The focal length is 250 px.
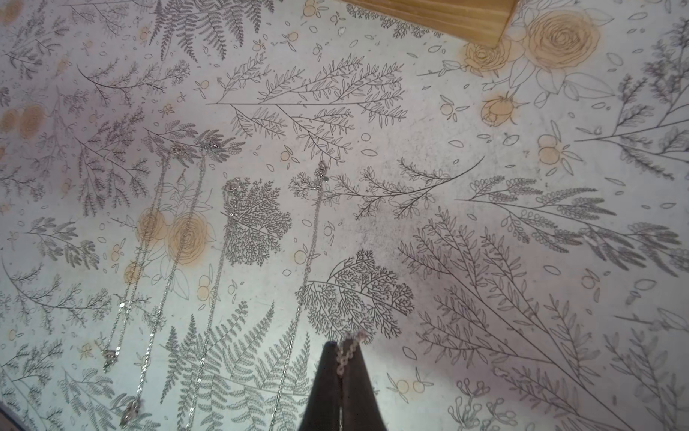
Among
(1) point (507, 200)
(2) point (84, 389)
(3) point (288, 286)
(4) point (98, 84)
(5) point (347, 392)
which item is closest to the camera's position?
(5) point (347, 392)

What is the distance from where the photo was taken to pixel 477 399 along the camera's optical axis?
139mm

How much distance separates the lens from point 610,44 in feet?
0.50

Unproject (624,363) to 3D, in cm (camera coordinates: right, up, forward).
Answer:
(13.7, -6.8, 12.8)

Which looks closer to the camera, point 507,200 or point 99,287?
point 507,200

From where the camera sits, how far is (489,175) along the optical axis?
0.509 ft

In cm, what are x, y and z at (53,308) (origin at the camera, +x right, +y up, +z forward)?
(-26.0, -7.7, 21.9)

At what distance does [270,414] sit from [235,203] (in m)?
0.14

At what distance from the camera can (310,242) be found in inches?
6.87

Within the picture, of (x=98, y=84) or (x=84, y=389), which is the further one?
(x=98, y=84)

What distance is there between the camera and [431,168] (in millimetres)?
164

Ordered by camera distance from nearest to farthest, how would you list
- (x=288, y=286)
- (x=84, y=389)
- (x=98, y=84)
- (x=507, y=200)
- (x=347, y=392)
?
(x=347, y=392)
(x=507, y=200)
(x=288, y=286)
(x=84, y=389)
(x=98, y=84)

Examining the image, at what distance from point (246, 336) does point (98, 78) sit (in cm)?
29.6

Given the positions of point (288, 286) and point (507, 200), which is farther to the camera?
point (288, 286)

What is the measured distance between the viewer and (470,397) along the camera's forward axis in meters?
0.14

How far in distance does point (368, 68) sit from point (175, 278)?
0.21m

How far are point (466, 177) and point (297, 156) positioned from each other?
0.12 metres

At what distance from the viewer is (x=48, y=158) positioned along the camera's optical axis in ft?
0.83

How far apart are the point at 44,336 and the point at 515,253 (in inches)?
14.78

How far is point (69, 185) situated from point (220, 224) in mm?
182

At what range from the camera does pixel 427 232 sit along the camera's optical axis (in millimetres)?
158

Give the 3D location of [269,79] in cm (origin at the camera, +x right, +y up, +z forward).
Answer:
(-6.2, 10.4, 20.5)

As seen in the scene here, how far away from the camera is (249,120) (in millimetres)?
203
